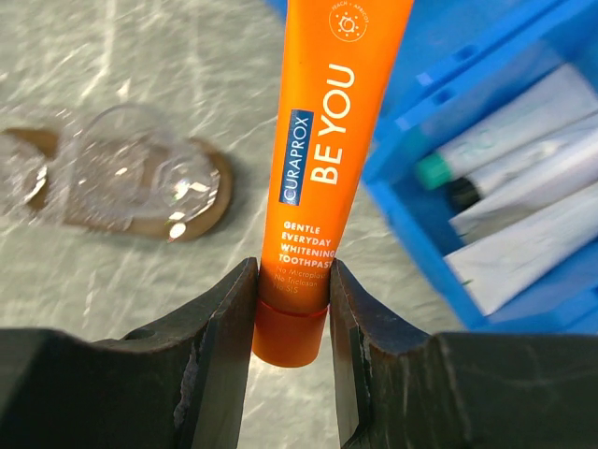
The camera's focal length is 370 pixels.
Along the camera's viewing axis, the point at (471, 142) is 29.8 cm out.
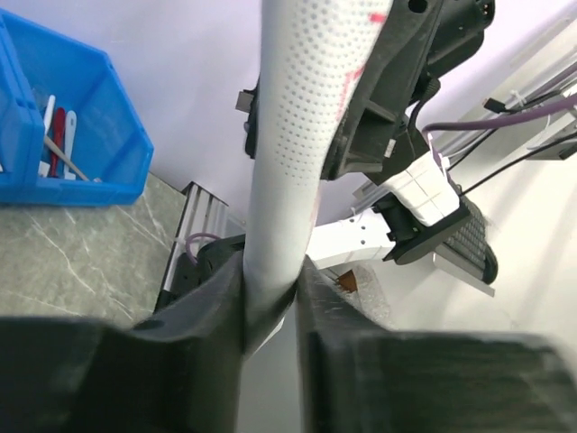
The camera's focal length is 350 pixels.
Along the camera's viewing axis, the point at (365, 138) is 15.6 cm out.
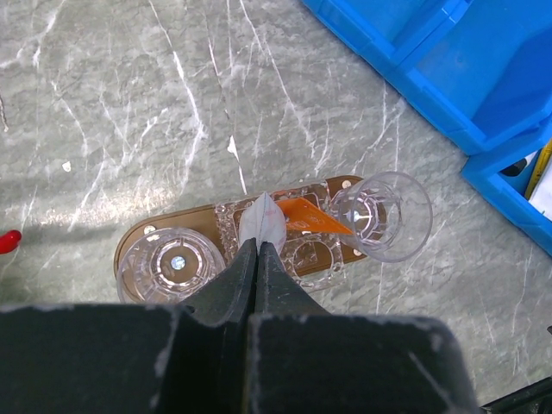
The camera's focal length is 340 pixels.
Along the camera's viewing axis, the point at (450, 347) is 3.2 cm out.
